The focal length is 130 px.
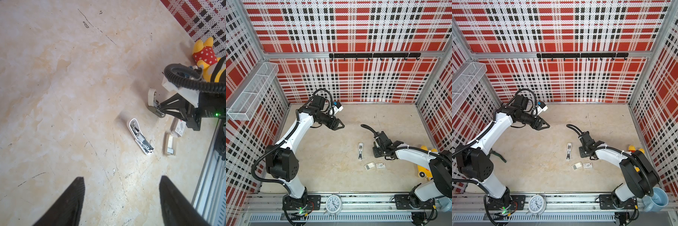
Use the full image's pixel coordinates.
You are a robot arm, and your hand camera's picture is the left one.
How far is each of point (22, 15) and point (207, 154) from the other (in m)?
0.664

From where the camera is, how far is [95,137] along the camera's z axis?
318 millimetres

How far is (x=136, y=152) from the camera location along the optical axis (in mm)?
342

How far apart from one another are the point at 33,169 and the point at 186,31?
0.785m

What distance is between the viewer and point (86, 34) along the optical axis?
37.5 centimetres

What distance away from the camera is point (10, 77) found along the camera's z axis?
11.47 inches

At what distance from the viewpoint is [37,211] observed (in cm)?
25.4

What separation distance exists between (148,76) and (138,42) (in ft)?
0.386

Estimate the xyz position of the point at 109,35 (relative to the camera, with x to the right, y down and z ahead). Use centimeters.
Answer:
(-0.8, -22.8, 40.1)

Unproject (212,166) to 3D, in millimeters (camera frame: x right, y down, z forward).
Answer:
(339, 170, 412)

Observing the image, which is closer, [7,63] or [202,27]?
[7,63]

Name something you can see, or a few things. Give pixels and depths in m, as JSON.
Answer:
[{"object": "staples", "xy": [171, 150], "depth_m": 0.369}, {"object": "white stapler", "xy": [141, 137], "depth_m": 0.339}, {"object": "printed box sleeve", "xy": [178, 128], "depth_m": 0.385}, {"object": "red dotted dress", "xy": [205, 53], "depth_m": 0.457}]

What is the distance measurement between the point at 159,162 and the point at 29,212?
310 mm

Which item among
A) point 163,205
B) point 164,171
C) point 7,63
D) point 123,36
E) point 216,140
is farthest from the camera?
point 216,140

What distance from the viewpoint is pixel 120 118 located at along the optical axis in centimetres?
34.9

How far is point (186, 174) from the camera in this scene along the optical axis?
0.376m

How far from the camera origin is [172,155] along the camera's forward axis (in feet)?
1.205

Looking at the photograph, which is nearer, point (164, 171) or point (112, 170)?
point (112, 170)
